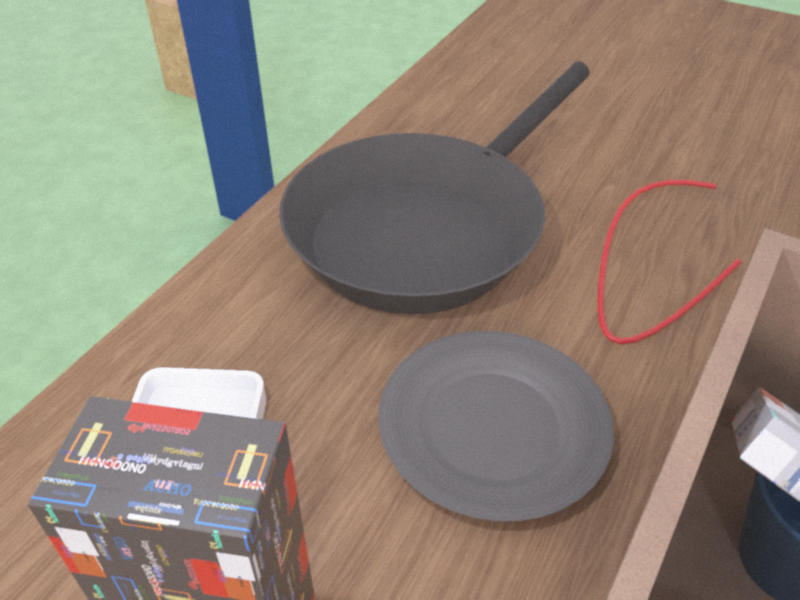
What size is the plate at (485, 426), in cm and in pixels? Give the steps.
True size ≈ 16.9 cm
Opposite edges: (379, 426), (612, 426)
Size in pixels = 612 - 379 = 233 px
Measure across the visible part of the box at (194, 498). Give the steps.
True size ≈ 12.2 cm
Opposite edges: (31, 498), (297, 498)
Size in pixels = 297 - 31 = 266 px
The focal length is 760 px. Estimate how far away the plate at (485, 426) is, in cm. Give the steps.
Distance from the camera = focal length · true size / size in pixels = 760 · 16.9 / 233 = 55.1 cm
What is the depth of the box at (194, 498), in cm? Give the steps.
Distance from the camera = focal length · true size / size in pixels = 760 · 12.2 / 266 = 34.9 cm
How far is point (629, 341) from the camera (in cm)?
62.7
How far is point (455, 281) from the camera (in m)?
0.68
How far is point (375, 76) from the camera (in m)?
2.79
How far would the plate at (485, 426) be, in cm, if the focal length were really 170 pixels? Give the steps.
Distance from the camera = focal length · true size / size in pixels = 170 · 16.9 / 233 = 12.3 cm
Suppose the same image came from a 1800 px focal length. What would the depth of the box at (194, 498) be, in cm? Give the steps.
Distance from the camera = focal length · true size / size in pixels = 1800 · 12.2 / 266 = 82.6 cm
